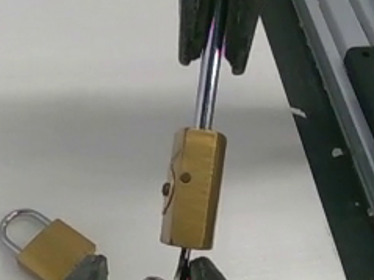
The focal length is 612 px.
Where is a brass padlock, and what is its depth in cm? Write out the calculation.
Position in the image: (193, 188)
Edges: (183, 248), (201, 129)
Size in the image = sqrt((201 - 183)^2 + (248 - 129)^2) = 120 px
True size ≈ 2.6 cm
Depth = focal length * true size / size in the image = 612 * 2.6 / 120 = 13.3 cm
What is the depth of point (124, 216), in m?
0.388
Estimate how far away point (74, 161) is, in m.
0.412
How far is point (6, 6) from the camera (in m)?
0.504
